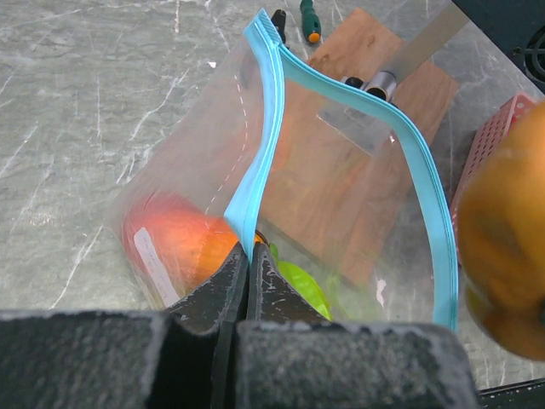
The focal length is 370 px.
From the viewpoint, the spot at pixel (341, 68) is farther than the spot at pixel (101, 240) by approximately 0.197 m.
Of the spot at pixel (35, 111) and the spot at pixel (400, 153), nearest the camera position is the spot at pixel (35, 111).
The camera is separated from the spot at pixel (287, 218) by 0.417 m.
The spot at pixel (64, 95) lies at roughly 0.402 m from the camera.
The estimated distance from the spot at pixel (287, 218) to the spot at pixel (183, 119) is 0.171 m.
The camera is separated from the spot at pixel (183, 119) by 0.439 m.
